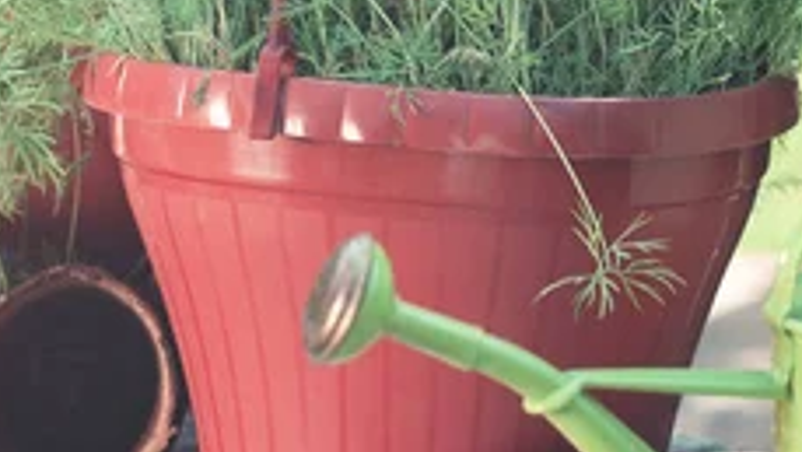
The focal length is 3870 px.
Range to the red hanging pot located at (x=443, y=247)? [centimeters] 148.5 centimeters.
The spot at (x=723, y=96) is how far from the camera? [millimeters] 1500 millimeters.
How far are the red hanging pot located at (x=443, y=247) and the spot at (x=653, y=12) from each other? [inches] 5.0 inches.
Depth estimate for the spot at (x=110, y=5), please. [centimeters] 155.2 centimeters.
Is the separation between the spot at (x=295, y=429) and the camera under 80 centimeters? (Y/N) N.
